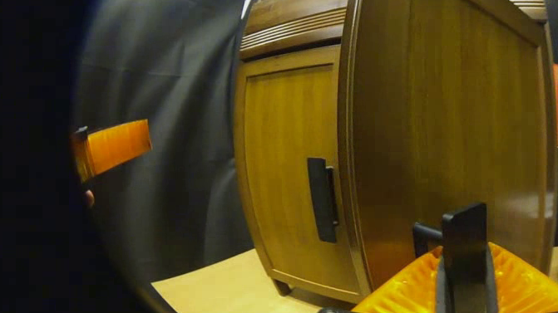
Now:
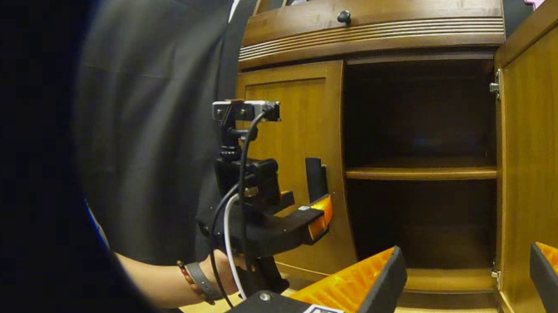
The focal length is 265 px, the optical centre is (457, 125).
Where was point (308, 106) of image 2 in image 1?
[312, 97]
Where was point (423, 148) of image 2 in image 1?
hidden
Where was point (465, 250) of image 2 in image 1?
hidden
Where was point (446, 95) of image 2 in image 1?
hidden
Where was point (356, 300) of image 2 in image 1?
on the gripper
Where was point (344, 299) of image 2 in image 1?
on the gripper
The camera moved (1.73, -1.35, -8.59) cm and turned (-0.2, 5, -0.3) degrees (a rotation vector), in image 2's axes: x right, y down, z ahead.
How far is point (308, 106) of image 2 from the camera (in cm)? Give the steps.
Same point in image 1: (312, 97)
Lens distortion: too large to triangulate
Depth by eye ≈ 44.8 cm
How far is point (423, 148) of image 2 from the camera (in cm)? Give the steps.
Same point in image 1: hidden, so can't triangulate
Depth by eye ≈ 81.6 cm
